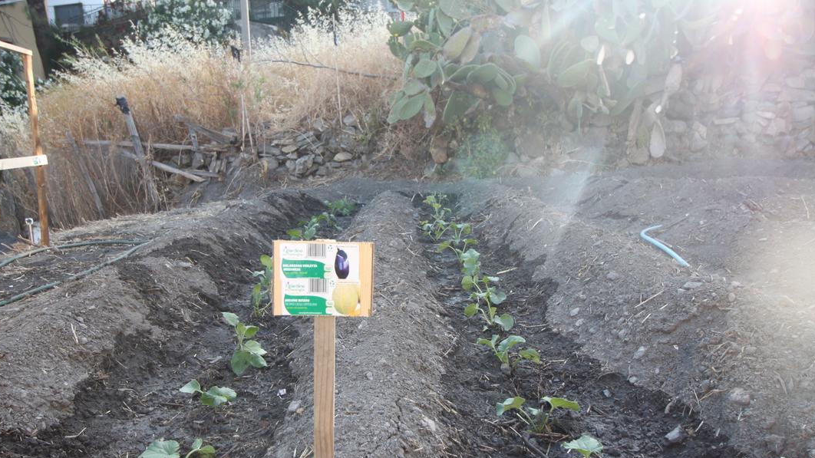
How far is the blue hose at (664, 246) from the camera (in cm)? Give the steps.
Endpoints: (640, 231), (691, 267)
Real size ≈ 43.0 cm
Apparent size = √((691 - 640)² + (267 - 231)²) = 62 px
Focal length ≈ 640 px
Distance = focal length × real size / apparent size = 640 × 43.0 / 62 = 443.9 cm
